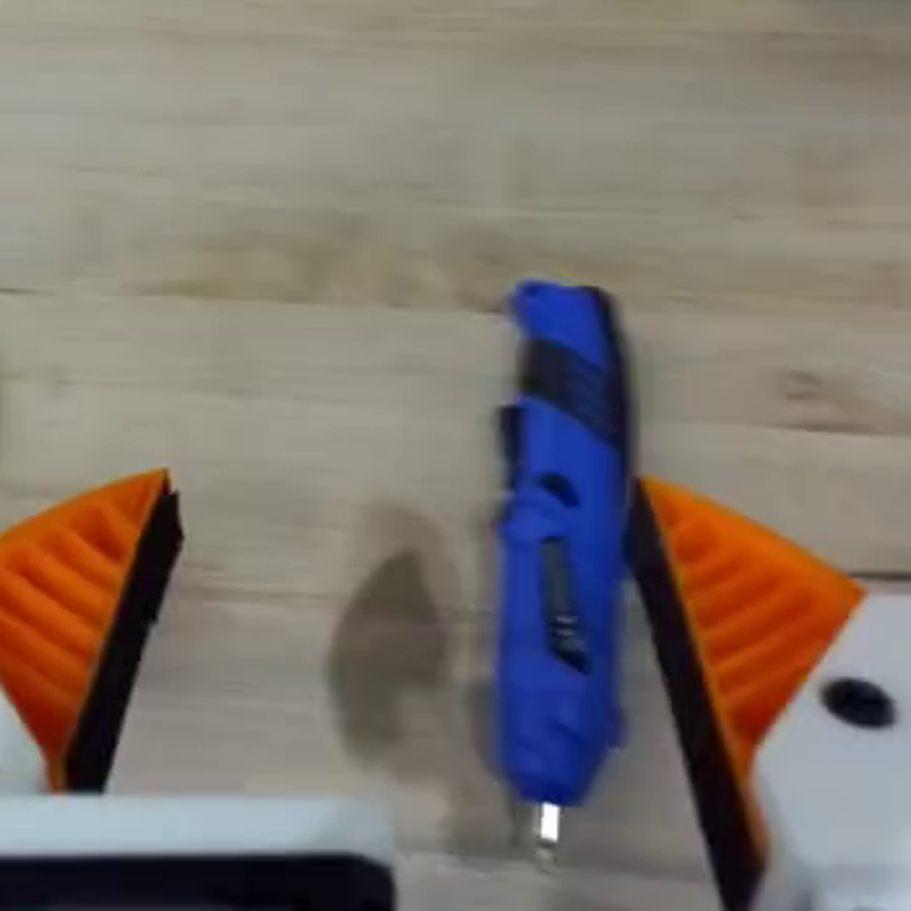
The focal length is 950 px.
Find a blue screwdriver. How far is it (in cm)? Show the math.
Location: (563, 425)
Opposite edges: (556, 844), (569, 288)
Apparent size = √((569 − 556)² + (844 − 288)²) = 556 px
Physical size ≈ 22.3 cm
Depth = focal length × physical size ÷ apparent size = 950 × 22.3 ÷ 556 = 38.1 cm
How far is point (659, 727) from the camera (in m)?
0.382
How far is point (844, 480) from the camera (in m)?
0.398
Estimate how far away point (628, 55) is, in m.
0.454
